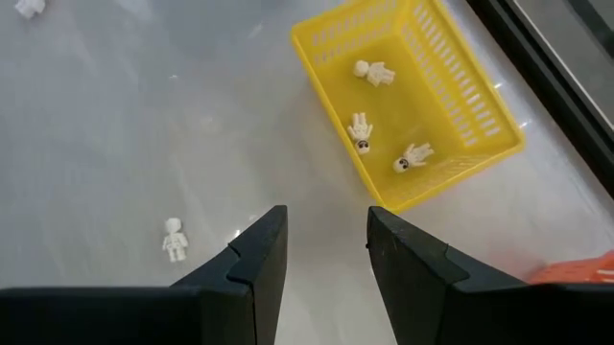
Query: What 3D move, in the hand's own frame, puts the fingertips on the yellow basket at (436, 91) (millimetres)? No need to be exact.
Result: Getting the fingertips onto the yellow basket requires moving 101 mm right, 26 mm up and 176 mm forward.
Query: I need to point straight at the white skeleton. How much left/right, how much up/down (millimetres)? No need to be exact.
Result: The alignment correction needed for the white skeleton in the gripper frame is 116 mm left and 83 mm down.
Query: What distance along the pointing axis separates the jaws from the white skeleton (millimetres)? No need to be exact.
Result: The remaining forward travel before the fingers are even with the white skeleton is 118 mm.
